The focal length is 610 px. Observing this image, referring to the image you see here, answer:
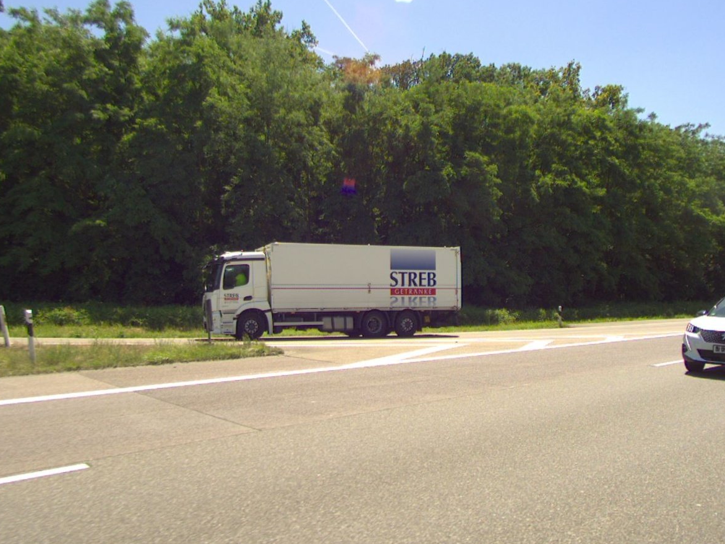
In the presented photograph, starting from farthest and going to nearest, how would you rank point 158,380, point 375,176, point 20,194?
point 375,176, point 20,194, point 158,380

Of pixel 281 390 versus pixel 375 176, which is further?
pixel 375 176

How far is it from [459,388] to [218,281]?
13145 millimetres

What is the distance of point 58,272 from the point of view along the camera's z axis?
105ft

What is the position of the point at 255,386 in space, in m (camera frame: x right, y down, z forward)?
(-1.69, 1.74, 9.58)

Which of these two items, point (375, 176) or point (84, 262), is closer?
point (84, 262)

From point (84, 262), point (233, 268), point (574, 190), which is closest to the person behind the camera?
point (233, 268)

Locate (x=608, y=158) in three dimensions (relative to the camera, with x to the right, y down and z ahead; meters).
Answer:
(17.57, -7.80, 45.30)

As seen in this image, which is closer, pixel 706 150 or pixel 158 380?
pixel 158 380

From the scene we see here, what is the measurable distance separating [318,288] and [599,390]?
13259 millimetres

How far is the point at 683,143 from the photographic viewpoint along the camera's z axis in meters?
54.1

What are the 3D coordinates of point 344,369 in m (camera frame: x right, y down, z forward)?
(-0.37, 1.82, 11.77)

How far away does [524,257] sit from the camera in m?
40.0

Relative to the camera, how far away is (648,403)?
852 centimetres

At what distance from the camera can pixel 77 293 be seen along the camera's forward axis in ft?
101

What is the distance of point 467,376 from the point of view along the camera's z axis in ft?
35.7

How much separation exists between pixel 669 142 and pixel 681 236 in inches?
329

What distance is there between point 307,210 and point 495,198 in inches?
468

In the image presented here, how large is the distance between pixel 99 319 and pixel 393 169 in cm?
1977

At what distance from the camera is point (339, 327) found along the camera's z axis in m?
22.0

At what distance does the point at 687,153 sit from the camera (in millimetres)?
58645

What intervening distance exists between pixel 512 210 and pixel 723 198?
27.2 m

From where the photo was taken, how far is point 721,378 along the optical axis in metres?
11.2
